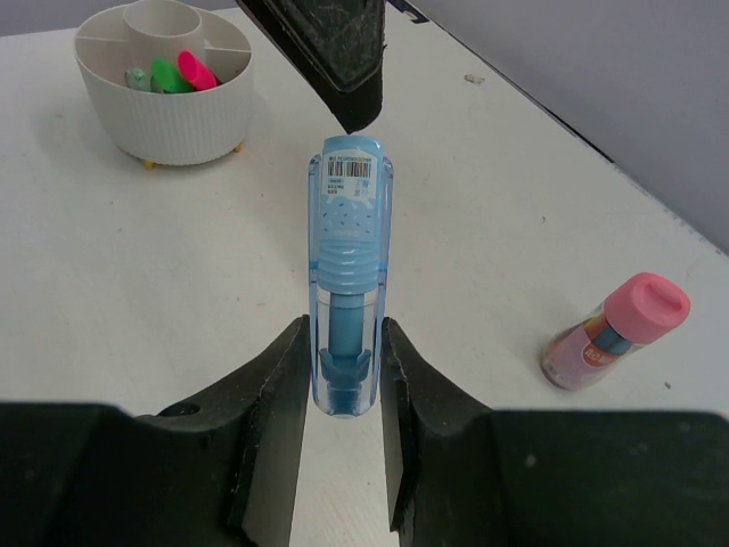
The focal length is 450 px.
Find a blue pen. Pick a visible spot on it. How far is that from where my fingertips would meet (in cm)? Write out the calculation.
Where the fingertips would meet: pixel (345, 330), depth: about 14.9 cm
Blue pen: pixel (346, 251), depth: about 13.5 cm
Ahead = object depth - fingertip depth = 13.5 - 14.9 = -1.4 cm
Right of the fingertips: about 0.1 cm
Down from the fingertips: about -2.5 cm
Distance = sqrt(ahead^2 + right^2 + down^2) = sqrt((-1.4)^2 + 0.1^2 + (-2.5)^2) = 2.9 cm
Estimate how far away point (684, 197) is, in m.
0.57
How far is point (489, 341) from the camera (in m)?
0.40
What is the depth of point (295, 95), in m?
0.54
